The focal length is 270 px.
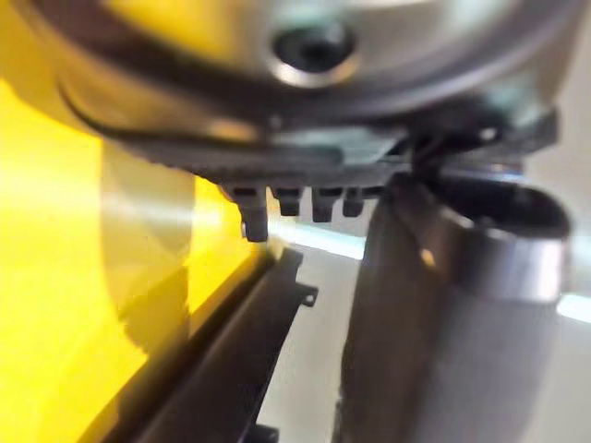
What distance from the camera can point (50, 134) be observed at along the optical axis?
0.166 feet

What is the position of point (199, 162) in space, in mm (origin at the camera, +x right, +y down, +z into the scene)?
(-24, -16, 61)

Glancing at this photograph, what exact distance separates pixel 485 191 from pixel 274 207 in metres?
0.153

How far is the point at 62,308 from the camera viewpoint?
0.199 feet

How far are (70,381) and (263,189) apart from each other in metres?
0.077

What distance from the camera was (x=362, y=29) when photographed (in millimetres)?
40

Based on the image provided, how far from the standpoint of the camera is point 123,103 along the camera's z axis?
0.150 feet

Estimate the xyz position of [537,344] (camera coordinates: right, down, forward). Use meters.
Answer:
(0.038, 0.018, 0.045)

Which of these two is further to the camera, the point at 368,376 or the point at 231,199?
the point at 231,199

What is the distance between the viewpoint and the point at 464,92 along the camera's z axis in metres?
0.045

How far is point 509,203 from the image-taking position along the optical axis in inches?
2.18

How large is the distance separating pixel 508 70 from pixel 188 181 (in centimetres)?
9.0

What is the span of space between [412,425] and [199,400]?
0.085 metres

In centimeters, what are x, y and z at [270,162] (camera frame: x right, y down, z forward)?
(-0.9, -1.7, 6.1)

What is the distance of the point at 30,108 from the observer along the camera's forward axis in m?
0.046

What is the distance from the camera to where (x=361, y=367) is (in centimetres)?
6.8

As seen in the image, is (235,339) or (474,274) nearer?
(474,274)

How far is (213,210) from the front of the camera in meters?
0.116

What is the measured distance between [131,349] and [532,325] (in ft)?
0.332

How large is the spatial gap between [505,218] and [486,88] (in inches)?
0.98

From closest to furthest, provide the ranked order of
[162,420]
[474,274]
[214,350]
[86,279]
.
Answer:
[474,274] < [86,279] < [162,420] < [214,350]

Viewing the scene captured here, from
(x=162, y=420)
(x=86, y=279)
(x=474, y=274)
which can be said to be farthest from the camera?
(x=162, y=420)
